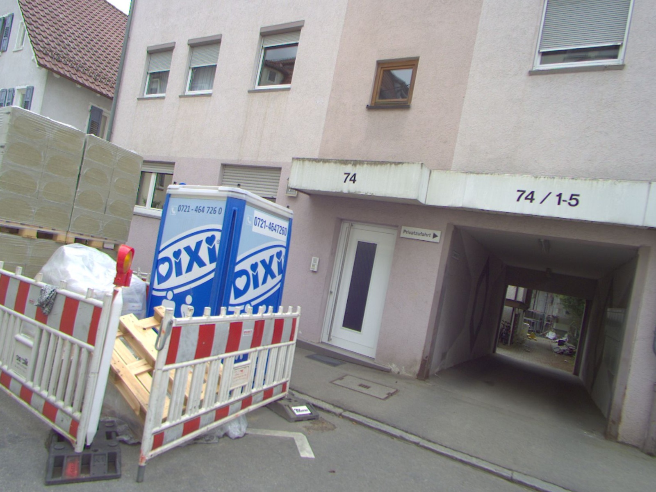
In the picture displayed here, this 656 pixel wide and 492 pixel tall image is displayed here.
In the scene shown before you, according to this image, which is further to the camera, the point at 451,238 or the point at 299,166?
the point at 299,166

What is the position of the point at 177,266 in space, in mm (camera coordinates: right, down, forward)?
(-1662, 219, 4401)

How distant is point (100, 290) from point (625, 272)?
851cm

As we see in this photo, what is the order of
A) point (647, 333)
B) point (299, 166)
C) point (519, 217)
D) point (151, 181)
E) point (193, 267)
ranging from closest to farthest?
point (193, 267) < point (647, 333) < point (519, 217) < point (299, 166) < point (151, 181)

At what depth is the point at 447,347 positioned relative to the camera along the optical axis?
7423 mm

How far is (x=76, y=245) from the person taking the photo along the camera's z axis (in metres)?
4.98

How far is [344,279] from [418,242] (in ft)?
4.90

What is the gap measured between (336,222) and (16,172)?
456 centimetres

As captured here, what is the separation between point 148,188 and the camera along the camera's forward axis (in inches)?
405

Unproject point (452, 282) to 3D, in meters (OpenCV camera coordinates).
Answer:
(2.15, 0.61, 7.07)

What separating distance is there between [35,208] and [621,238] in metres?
7.04

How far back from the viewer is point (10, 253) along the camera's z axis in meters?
4.37

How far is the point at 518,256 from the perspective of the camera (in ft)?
33.6

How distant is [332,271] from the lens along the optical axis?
7.20m

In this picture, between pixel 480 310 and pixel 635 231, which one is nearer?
pixel 635 231

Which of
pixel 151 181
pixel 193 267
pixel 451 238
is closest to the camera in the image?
pixel 193 267

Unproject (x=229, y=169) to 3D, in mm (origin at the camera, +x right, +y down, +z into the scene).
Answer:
(-2110, -1570, 8611)

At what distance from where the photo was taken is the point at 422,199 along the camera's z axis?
5.97 metres

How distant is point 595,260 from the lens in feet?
26.9

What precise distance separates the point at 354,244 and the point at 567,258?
4861mm

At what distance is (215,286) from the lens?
415cm

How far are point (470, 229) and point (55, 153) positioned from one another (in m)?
5.67

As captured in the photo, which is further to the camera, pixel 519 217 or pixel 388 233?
pixel 388 233
